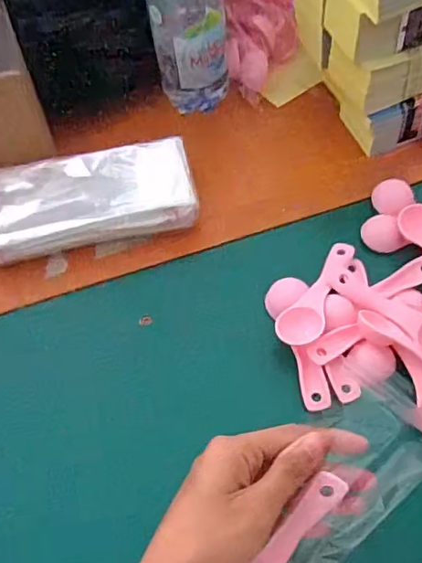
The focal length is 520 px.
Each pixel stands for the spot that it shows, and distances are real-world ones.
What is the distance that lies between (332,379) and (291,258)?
0.435 feet

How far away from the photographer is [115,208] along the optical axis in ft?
1.465

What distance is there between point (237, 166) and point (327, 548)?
0.359 m

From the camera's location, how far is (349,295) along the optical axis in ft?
1.356

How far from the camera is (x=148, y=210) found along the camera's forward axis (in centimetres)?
44.5

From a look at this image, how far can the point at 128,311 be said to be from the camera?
0.482 m

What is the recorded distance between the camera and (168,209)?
0.449 meters

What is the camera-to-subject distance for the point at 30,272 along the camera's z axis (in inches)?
17.99

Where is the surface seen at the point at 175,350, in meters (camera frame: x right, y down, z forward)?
(-0.033, 0.066, 0.486)

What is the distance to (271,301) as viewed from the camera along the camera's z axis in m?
0.425

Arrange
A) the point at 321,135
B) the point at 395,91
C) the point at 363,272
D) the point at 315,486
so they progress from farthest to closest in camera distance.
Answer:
1. the point at 321,135
2. the point at 395,91
3. the point at 363,272
4. the point at 315,486

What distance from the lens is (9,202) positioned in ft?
1.490

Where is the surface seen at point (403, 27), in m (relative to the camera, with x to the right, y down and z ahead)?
(0.156, -0.200, 0.455)

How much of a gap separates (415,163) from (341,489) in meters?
0.342

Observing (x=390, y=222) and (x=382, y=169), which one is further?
(x=382, y=169)

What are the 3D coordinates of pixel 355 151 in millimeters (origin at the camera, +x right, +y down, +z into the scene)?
(137, -119, 514)

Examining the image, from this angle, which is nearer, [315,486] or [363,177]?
[315,486]

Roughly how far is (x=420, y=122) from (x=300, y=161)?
0.374 ft

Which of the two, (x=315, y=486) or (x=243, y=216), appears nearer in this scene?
(x=315, y=486)

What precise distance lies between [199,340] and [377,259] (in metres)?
0.175

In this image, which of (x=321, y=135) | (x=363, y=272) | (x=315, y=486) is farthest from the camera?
(x=321, y=135)

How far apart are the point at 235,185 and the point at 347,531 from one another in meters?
0.333

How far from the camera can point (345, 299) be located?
410 millimetres
